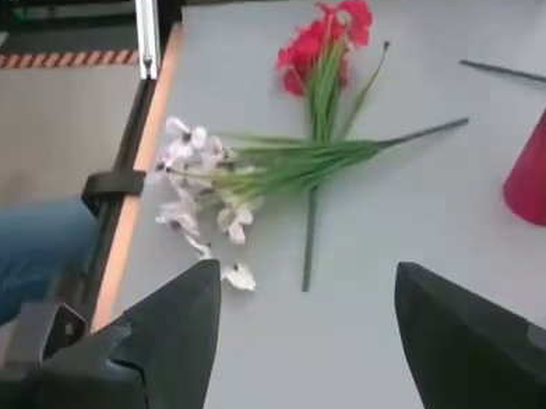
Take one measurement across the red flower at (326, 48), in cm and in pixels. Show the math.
Real span ≈ 11.5 cm
Edge pixels: (292, 92), (364, 2)
Span in pixels = sqrt((364 - 292)^2 + (92 - 2)^2) = 115 px
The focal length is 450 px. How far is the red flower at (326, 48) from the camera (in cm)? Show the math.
Depth = focal length * real span / span in pixels = 450 * 11.5 / 115 = 45.0 cm
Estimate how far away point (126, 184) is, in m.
0.413
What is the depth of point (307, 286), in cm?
34.6
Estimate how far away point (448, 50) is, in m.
0.485
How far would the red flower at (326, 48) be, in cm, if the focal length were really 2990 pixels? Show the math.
Depth = focal length * real span / span in pixels = 2990 * 11.5 / 115 = 299.0 cm
